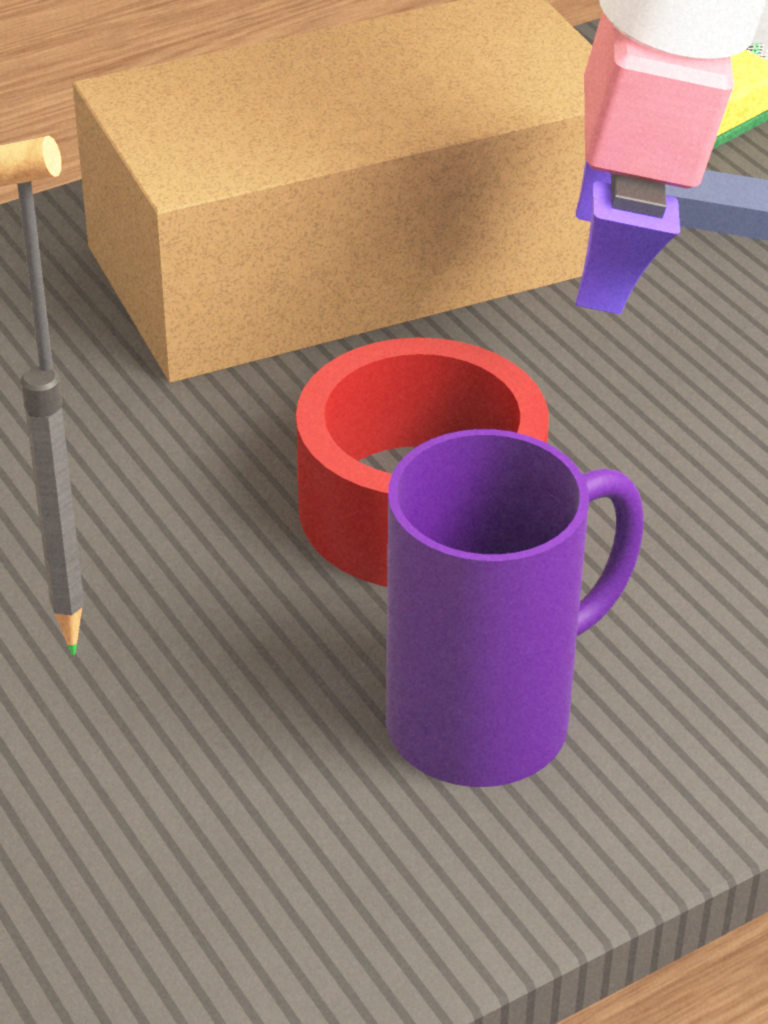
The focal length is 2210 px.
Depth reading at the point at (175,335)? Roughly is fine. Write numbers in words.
Ninety-three centimetres
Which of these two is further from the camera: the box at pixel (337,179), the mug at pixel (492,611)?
The box
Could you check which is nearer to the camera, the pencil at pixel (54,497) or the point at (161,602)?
The pencil at pixel (54,497)
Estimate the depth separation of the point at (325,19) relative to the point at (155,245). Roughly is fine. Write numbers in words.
One hundred eighty centimetres
